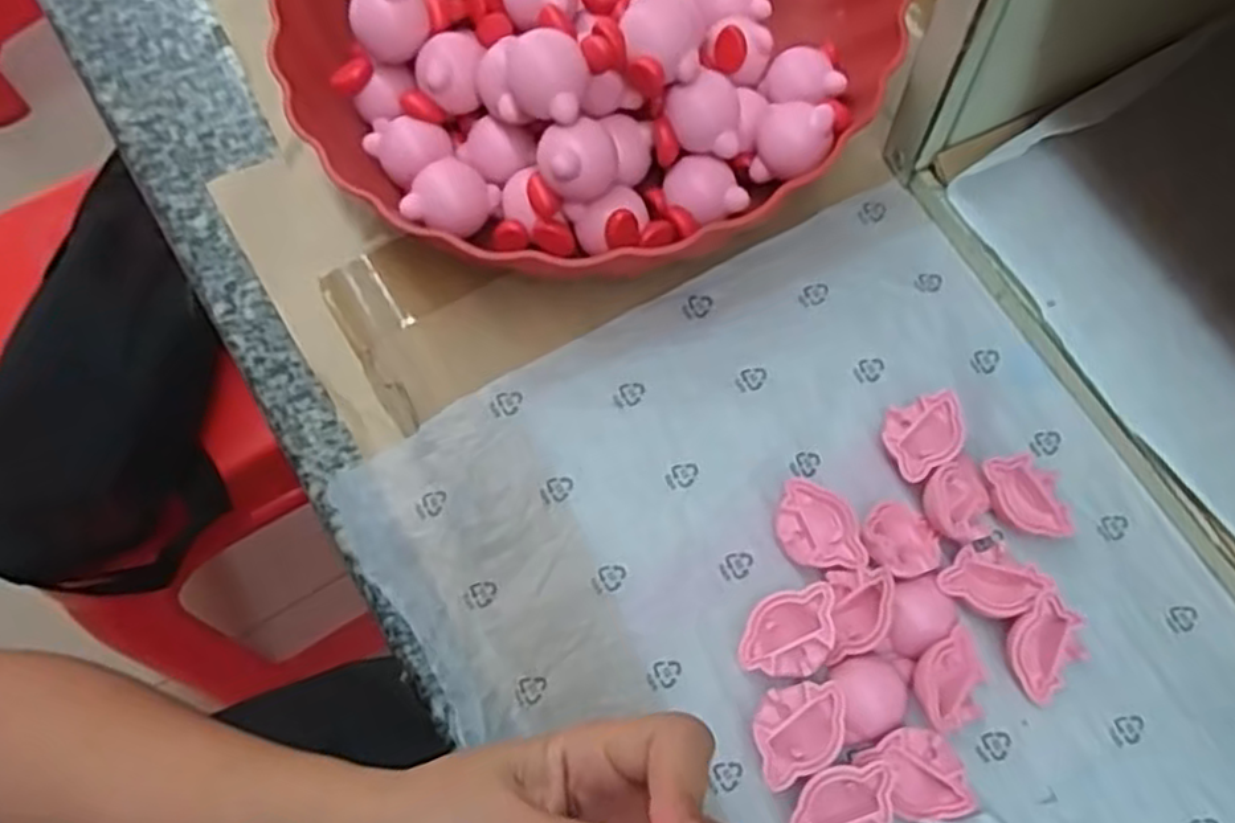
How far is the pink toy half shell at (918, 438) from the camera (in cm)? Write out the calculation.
Edges: (886, 453), (964, 420)
Real size ≈ 3.1 cm
Apparent size = sqrt((964 - 886)^2 + (453 - 420)^2) = 85 px
Focal length ≈ 920 px
Distance from the camera = focal length * real size / apparent size = 920 * 3.1 / 85 = 33.6 cm
